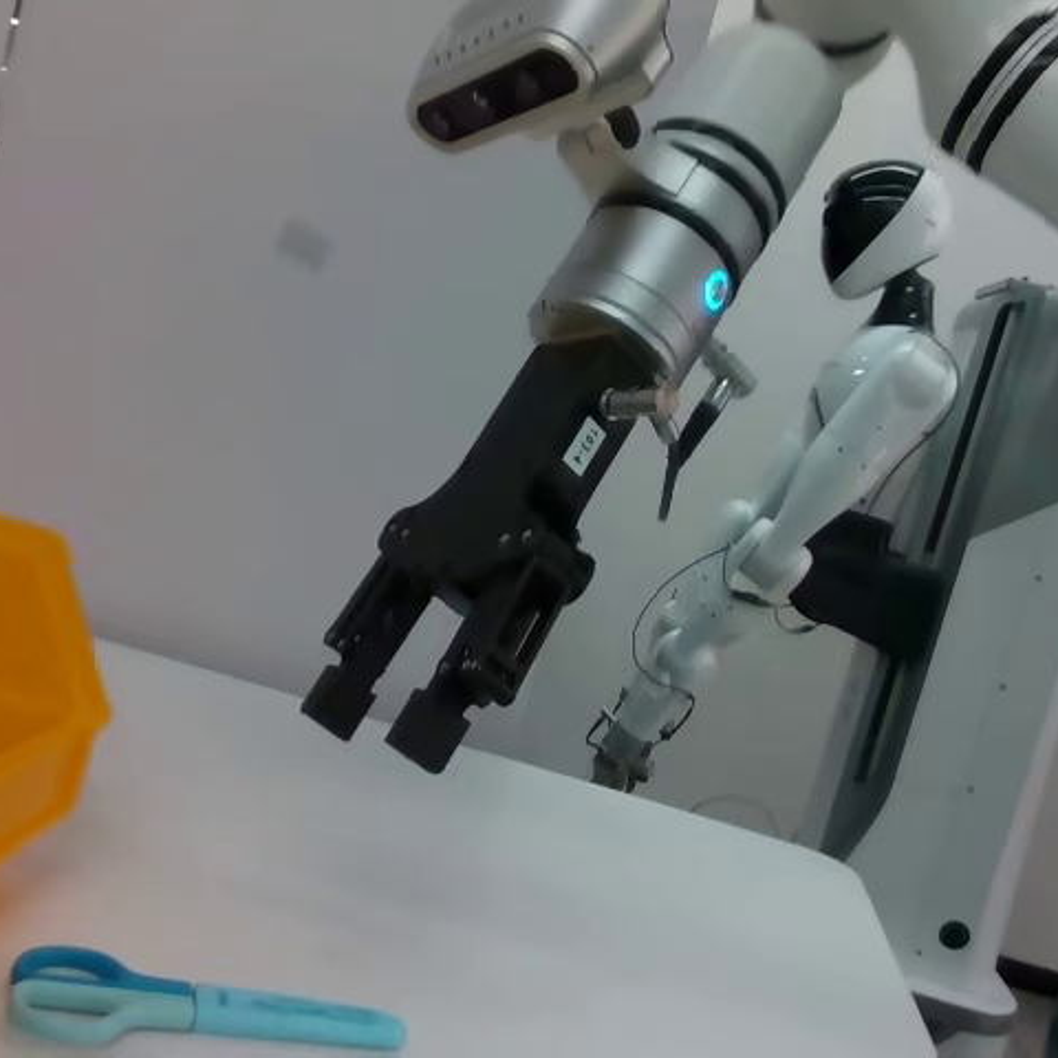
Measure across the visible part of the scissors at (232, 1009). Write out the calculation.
Actual span ≈ 12.1 cm
Opposite edges: (12, 991), (403, 1024)
Span in the image = √((403 − 12)² + (1024 − 991)²) = 392 px
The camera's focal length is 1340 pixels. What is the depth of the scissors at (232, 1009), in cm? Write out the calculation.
Depth = focal length × actual span / span in the image = 1340 × 12.1 / 392 = 41.4 cm
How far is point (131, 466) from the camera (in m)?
0.82
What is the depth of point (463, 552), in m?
0.48
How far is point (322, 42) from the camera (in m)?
0.78
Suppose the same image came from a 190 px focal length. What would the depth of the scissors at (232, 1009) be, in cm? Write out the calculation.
Depth = focal length × actual span / span in the image = 190 × 12.1 / 392 = 5.9 cm
